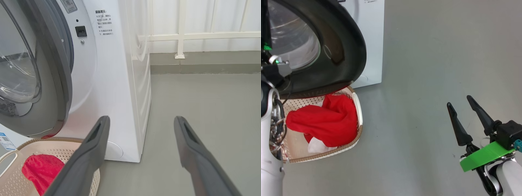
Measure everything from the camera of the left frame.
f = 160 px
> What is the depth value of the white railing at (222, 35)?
117.2 centimetres or so.
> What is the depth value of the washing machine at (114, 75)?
40.2 centimetres or so.
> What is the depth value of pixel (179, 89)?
104.4 centimetres or so.
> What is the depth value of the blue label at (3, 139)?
67.7 centimetres or so.
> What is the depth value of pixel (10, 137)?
65.1 centimetres or so.
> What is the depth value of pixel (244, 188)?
48.1 centimetres or so.
